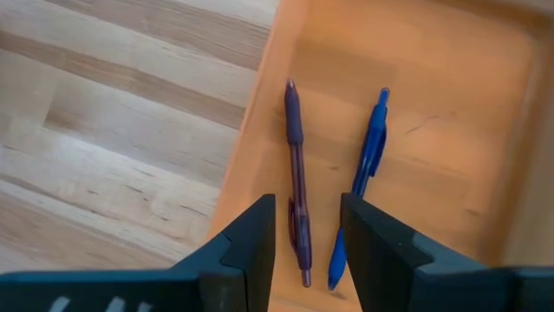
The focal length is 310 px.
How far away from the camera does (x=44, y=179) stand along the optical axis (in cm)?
22.3

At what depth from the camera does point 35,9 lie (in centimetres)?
22.6

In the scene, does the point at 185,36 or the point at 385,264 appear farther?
the point at 185,36

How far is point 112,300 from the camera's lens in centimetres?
3.6

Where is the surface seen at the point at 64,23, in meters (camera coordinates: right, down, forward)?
(-0.157, -0.098, 0.225)

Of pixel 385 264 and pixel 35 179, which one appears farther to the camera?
pixel 35 179

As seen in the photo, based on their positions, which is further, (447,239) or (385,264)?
(447,239)

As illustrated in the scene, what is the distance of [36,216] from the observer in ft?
0.730

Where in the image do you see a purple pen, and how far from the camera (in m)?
(296,172), 0.215 m

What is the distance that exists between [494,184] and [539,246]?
0.154 feet

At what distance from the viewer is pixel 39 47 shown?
0.739 feet

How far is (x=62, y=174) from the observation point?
22.3 cm

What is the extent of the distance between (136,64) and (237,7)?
0.085m

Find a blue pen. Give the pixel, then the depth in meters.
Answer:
(363,187), 0.213 meters

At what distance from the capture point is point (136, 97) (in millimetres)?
223

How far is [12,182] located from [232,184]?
161mm

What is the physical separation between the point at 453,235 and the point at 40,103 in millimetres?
315

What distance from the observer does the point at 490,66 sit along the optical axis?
0.709ft

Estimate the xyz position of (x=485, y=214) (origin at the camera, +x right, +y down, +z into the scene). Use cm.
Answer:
(15.0, 4.2, 21.4)
